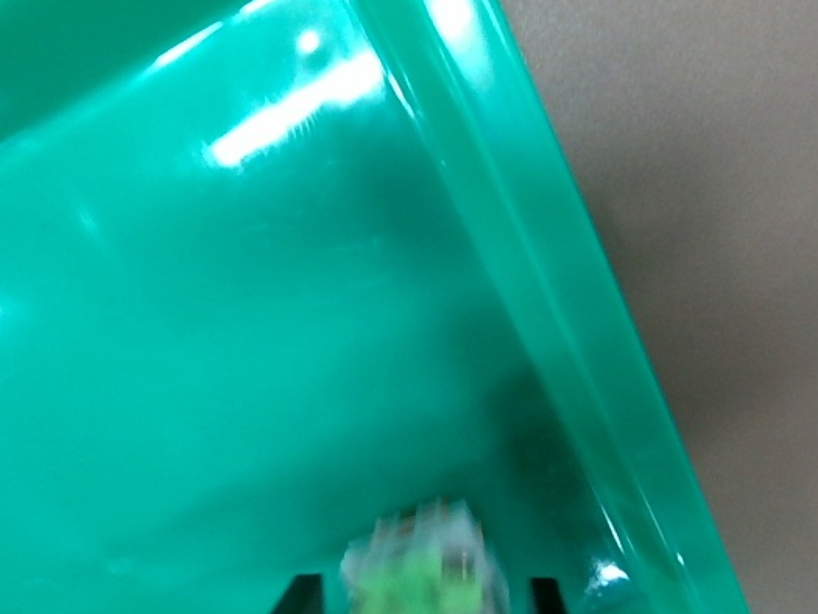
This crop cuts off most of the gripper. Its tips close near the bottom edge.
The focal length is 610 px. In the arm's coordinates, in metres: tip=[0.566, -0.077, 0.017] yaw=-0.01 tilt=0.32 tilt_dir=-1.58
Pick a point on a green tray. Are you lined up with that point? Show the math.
Green tray: at (290, 295)
Spot straight below the gripper: (425, 607)
Gap right in the picture ~ -0.034 m
Gap up in the picture ~ 0.081 m
Picture right, in the arm's axes = (cos(yaw), sin(yaw)) = (cos(-0.01), sin(-0.01)) = (1.000, -0.010)
Picture up, in the arm's axes = (-sin(yaw), cos(yaw)) = (0.010, 1.000)
Move = gap right * picture right + gap up * picture up = -0.034 * (1.000, -0.010) + 0.081 * (0.010, 1.000) = (-0.033, 0.081) m
Target = tip + move = (0.566, -0.077) + (-0.033, 0.081) = (0.533, 0.004) m
Length of the move = sqrt((-0.033)**2 + 0.081**2) = 0.087 m
Lined up (within 0.02 m)? 0.087 >= 0.02, so no
